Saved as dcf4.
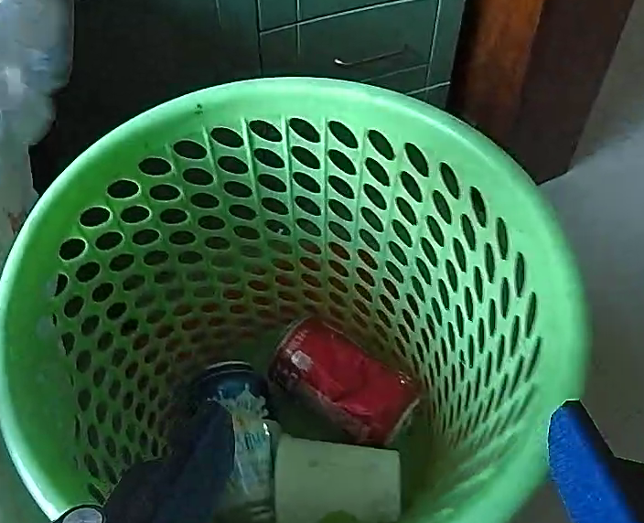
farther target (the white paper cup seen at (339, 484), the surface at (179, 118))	the white paper cup seen at (339, 484)
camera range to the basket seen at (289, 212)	37.9 centimetres
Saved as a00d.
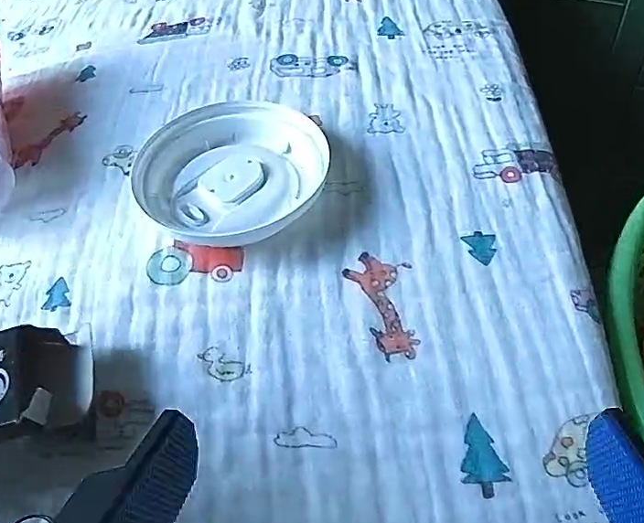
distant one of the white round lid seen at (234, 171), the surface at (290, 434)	the white round lid seen at (234, 171)
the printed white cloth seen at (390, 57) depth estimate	34.2 centimetres
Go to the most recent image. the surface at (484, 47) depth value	34.6 centimetres
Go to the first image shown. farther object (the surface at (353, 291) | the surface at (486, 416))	the surface at (353, 291)
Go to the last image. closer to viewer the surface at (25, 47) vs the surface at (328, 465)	the surface at (328, 465)
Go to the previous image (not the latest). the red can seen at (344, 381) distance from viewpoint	40.9 centimetres
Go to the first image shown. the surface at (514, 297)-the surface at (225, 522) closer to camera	the surface at (514, 297)
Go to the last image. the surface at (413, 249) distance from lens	24.9 centimetres
